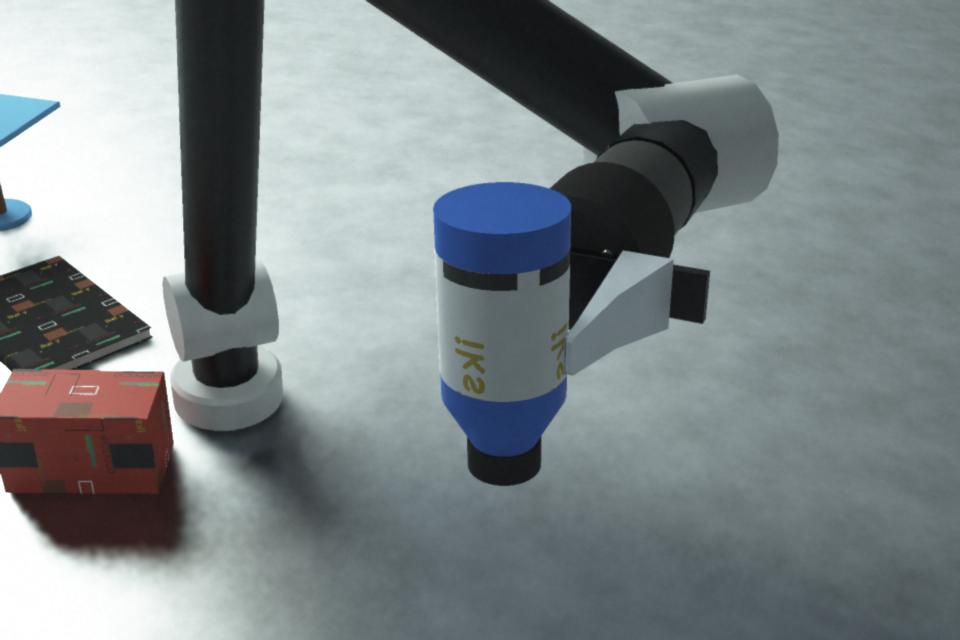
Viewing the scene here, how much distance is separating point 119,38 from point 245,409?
108.9 cm

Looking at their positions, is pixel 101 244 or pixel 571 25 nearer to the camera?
pixel 571 25

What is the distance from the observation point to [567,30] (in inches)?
22.58

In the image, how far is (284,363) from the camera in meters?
1.008

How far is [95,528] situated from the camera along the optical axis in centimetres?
81.3

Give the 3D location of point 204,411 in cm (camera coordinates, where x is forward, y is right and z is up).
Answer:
(90.3, -23.8, -7.9)

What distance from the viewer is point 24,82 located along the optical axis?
5.154 feet

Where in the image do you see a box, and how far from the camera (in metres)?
(84, 431), 0.809 metres

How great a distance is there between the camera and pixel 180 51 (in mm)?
692

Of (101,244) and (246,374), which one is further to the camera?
(101,244)

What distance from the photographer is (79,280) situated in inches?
42.94

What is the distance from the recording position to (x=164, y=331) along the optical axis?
3.420 feet

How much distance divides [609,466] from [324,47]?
111.5cm

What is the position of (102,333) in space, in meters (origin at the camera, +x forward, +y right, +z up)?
(1.012, -0.365, -0.013)

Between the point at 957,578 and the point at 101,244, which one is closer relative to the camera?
the point at 957,578

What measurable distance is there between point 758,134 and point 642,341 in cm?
51.9

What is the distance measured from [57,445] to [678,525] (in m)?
0.497

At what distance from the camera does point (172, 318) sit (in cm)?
88.9
